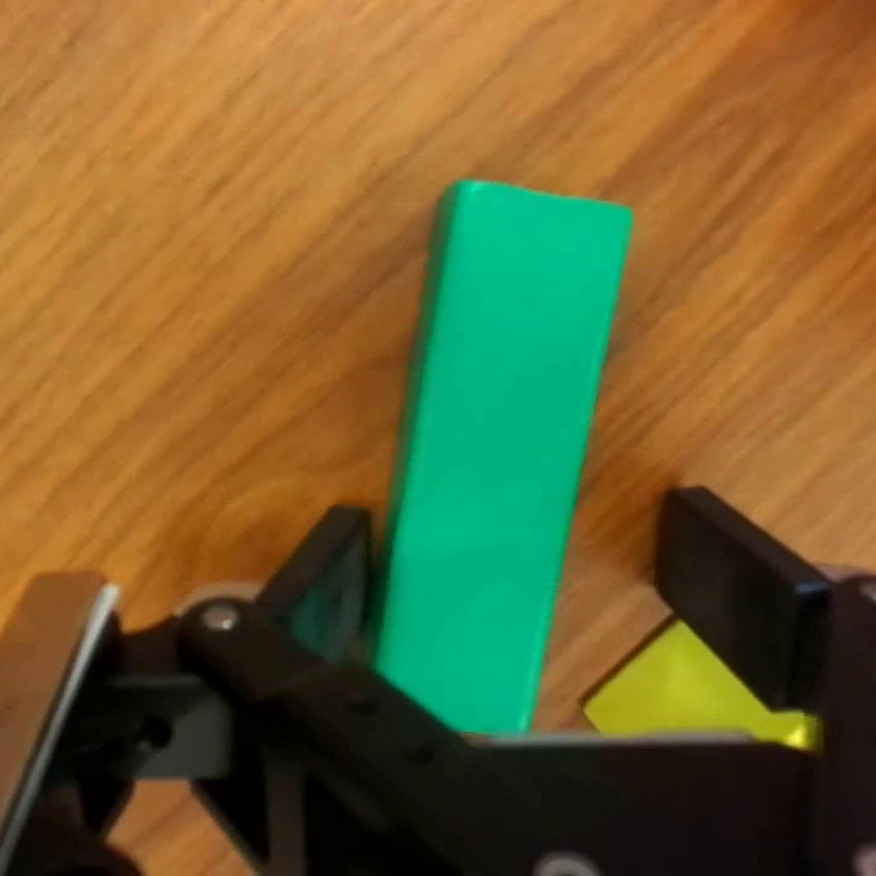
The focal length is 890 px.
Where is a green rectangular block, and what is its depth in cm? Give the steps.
Pixel: (504, 439)
Opposite edges: (399, 439), (579, 476)
Apparent span = sqrt((579 - 399)^2 + (476 - 439)^2) = 184 px
Real span: about 3.3 cm
Distance from the camera = focal length * real span / apparent span = 890 * 3.3 / 184 = 16.0 cm
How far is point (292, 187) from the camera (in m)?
0.16
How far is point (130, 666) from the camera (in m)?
0.12
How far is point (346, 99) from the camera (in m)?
0.16
